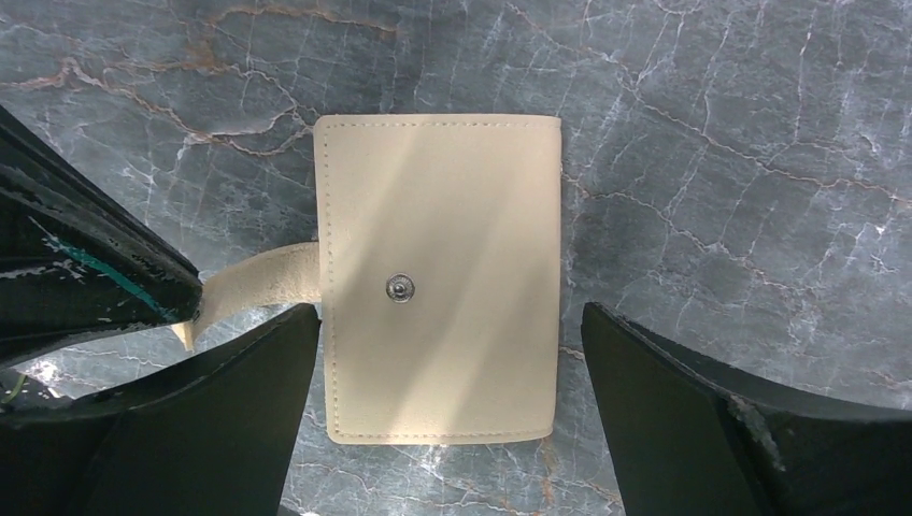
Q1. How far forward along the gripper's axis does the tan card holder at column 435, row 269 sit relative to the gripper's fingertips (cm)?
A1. 0.8

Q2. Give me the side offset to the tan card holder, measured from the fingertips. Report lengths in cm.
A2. 0.5 left

